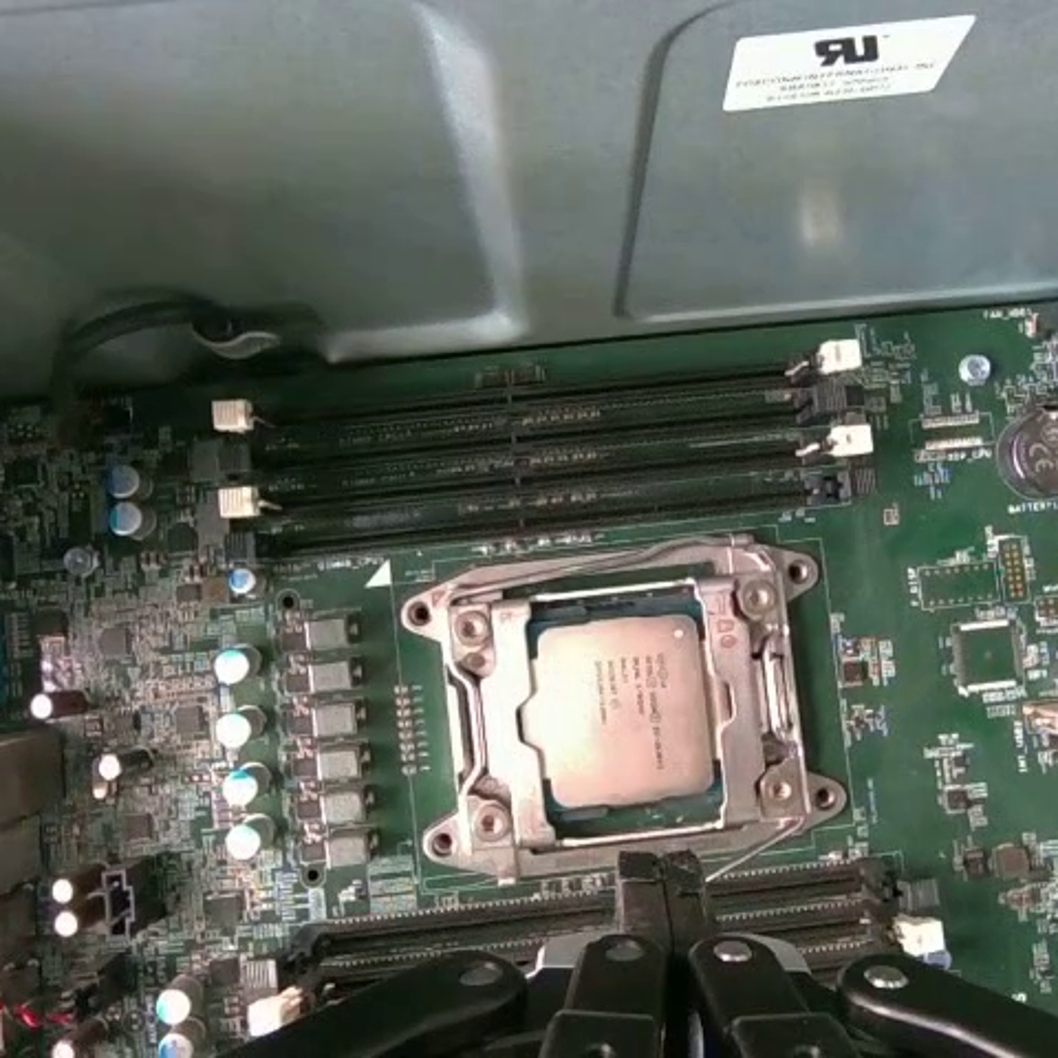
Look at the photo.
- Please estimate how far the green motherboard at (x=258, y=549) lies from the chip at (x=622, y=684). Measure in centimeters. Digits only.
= 9.0
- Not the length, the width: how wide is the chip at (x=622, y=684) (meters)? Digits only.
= 0.043
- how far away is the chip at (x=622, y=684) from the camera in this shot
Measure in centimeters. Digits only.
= 20.7
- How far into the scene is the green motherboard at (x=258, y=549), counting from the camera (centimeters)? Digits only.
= 19.9
